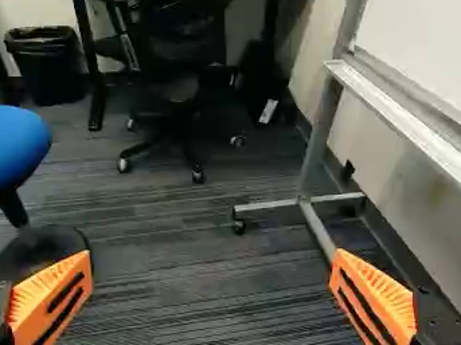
I'm wondering whether the bin seen at <45, 53> is less wide than 17cm. True or false?
=> false
From this vantage point, how far off is the bin seen at <45, 53>?
=> Estimated at 183cm.
